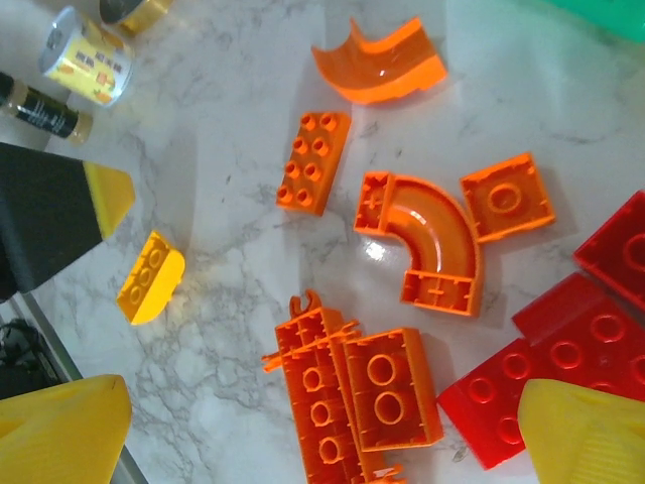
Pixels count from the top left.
Based on this photo, does the end effector appear right of the orange arch? Return JSON.
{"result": false}
As seen in the frame, should the orange arch be carried up or down to reach the flat orange brick at 314,161? Return JSON.
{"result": "down"}
